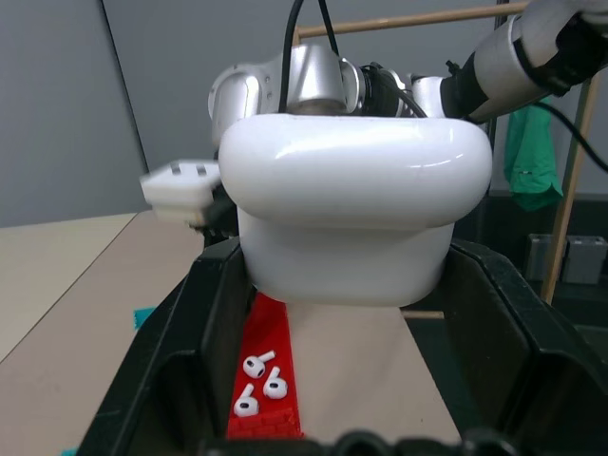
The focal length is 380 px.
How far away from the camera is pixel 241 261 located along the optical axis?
0.093 metres

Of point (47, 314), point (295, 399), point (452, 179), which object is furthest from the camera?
point (47, 314)

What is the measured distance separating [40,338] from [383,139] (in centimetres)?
41.9

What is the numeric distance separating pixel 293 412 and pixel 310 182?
208 millimetres

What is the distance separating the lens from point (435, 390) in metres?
0.259

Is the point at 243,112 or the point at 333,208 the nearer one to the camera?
the point at 333,208

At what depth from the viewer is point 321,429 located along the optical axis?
0.243m

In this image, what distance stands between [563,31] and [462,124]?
0.252 m

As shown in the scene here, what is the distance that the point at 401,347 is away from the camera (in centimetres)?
30.0

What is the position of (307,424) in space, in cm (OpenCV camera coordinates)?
(0.2, 13.1, 24.9)

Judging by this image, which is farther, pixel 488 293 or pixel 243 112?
pixel 243 112

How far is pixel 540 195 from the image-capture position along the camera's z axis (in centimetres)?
85.3

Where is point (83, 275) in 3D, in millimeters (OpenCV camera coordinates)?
(-281, 59, 471)

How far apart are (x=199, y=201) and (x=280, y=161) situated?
0.135m

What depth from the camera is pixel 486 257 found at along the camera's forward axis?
0.262ft

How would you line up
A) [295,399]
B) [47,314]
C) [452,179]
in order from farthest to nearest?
[47,314]
[295,399]
[452,179]

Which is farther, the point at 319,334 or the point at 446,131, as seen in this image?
the point at 319,334

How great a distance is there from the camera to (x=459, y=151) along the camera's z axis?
69 mm

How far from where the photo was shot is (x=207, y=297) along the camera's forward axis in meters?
0.070

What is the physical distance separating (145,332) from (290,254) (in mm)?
35

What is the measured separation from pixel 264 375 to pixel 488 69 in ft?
0.984

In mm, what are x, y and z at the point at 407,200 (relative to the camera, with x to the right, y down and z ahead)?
(19, -5, 69)

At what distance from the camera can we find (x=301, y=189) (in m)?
0.070
